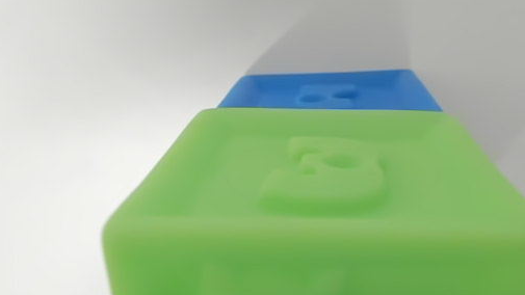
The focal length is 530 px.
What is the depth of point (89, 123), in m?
0.170
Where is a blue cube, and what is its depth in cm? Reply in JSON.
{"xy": [396, 88], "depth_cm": 15.3}
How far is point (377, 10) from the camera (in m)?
0.159
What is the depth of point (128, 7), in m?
0.159
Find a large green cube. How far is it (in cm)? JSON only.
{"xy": [295, 244], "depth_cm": 7.0}
